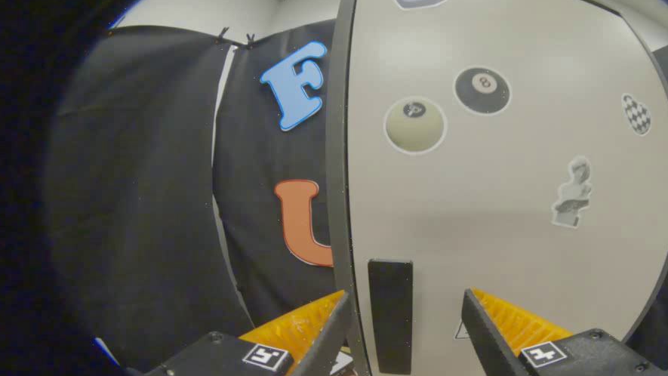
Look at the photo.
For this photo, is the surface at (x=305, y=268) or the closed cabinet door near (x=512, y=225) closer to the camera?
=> closed cabinet door near (x=512, y=225)
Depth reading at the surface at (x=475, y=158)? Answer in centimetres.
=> 15.8
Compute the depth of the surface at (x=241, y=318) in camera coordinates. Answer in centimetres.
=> 85.9
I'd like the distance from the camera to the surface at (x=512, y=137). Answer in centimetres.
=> 14.4
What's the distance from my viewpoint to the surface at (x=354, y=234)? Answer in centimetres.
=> 20.0
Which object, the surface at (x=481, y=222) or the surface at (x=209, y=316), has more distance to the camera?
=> surface at (x=209, y=316)
